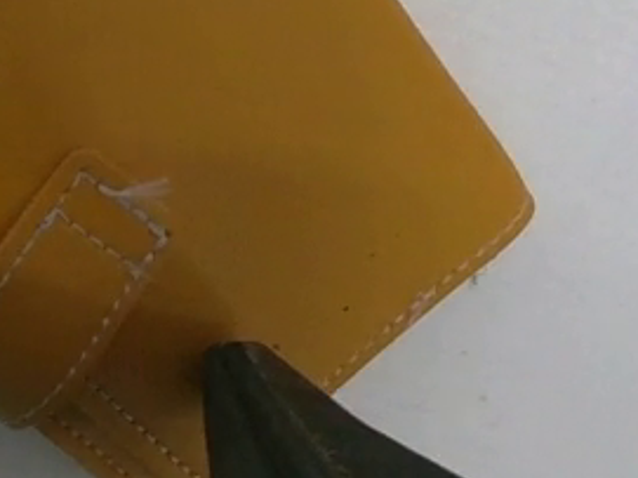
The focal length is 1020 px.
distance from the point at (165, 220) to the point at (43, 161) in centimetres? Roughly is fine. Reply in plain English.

Straight-line distance, the point at (165, 220) to the point at (43, 161): 2 cm.

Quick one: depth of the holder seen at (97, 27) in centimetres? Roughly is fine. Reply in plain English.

The camera sees the holder seen at (97, 27) at a depth of 12 cm.

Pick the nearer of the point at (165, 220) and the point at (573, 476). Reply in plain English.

Looking at the point at (165, 220) and the point at (573, 476), what sits nearer the lens is the point at (165, 220).

